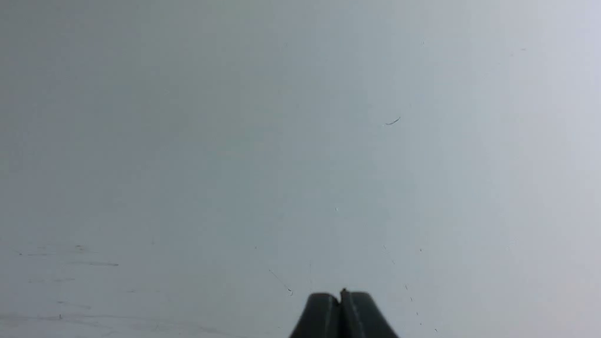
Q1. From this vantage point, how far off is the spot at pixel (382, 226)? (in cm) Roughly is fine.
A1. 55 centimeters

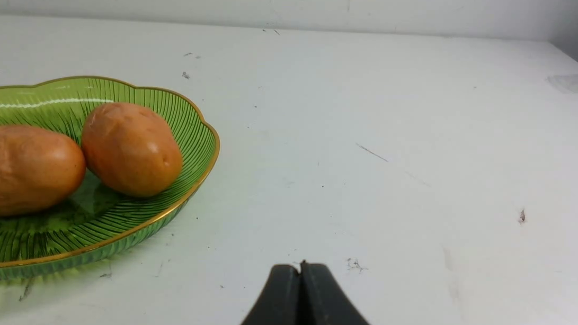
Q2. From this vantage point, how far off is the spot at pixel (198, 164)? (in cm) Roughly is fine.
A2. 37 centimeters

